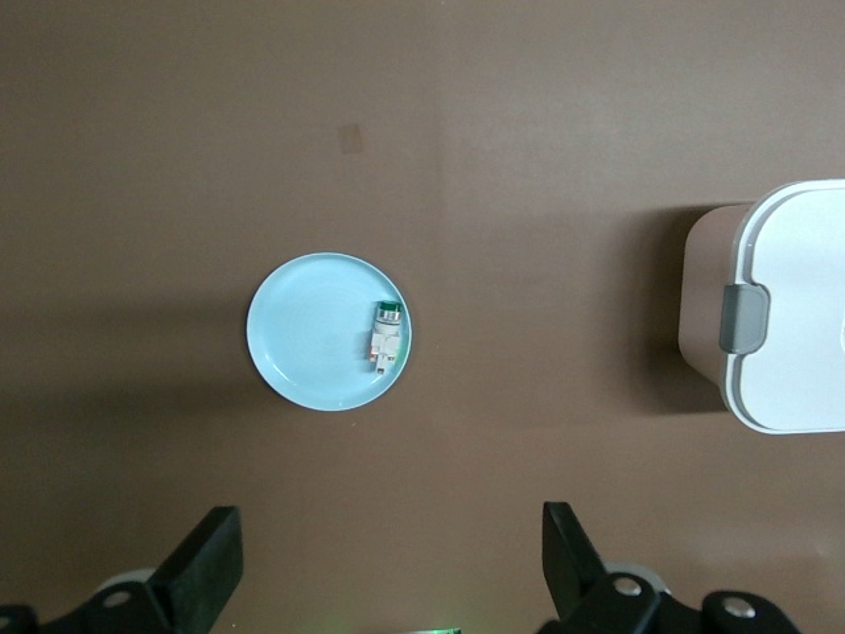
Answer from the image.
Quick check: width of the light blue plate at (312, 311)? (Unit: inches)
7.3 inches, roughly.
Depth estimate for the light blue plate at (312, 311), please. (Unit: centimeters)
Roughly 58.7 centimeters from the viewpoint.
